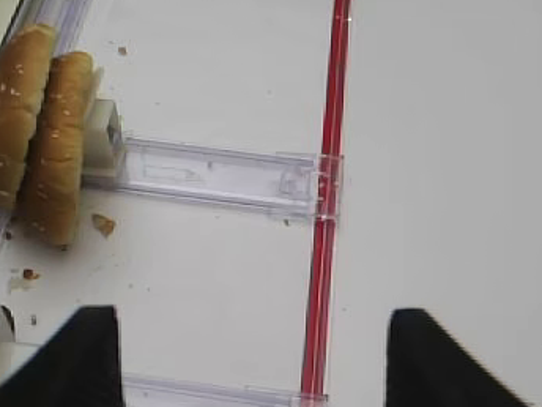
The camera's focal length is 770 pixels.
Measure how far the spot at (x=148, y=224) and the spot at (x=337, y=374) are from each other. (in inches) ~4.6 inches
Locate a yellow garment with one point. yellow garment not found
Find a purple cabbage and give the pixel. no purple cabbage in view
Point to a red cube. not in the image
